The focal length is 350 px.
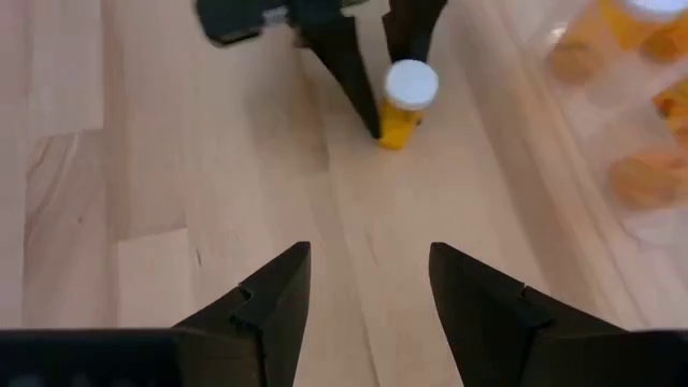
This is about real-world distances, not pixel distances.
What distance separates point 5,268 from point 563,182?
0.351m

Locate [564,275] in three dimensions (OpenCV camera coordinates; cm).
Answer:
(14.0, 5.1, 21.6)

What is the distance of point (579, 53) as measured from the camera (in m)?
0.239

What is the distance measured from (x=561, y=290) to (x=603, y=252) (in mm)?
41

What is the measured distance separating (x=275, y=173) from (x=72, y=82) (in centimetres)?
15.8

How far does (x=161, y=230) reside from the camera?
0.209 metres

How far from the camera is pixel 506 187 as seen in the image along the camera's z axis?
0.759 feet

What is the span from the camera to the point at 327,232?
21.5cm

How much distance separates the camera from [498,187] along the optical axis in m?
0.231

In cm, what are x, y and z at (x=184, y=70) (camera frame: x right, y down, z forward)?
(-11.3, -8.9, 24.5)

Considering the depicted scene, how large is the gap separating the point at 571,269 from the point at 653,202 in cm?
6.8

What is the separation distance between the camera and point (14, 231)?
0.204 meters

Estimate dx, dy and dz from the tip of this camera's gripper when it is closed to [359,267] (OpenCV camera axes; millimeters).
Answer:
(0, 25, 101)

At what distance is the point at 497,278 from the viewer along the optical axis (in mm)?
79

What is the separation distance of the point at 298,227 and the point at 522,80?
200 millimetres

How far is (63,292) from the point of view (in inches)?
7.71

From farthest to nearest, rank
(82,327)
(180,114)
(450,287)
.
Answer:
1. (180,114)
2. (82,327)
3. (450,287)

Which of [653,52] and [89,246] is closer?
[89,246]

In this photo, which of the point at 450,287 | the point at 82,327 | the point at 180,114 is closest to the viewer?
the point at 450,287

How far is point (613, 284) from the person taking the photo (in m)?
0.216

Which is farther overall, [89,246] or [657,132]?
[657,132]

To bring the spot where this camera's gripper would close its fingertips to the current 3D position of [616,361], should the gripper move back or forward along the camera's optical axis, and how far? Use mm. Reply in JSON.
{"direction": "back", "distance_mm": 66}

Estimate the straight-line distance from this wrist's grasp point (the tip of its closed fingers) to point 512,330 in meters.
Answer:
0.050

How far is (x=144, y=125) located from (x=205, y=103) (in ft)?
0.139

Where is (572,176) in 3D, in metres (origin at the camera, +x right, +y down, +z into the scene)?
(0.158, -0.012, 0.237)

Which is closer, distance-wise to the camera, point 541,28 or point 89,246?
point 89,246

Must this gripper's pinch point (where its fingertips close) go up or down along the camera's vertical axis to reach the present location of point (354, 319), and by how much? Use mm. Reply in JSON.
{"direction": "down", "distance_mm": 54}
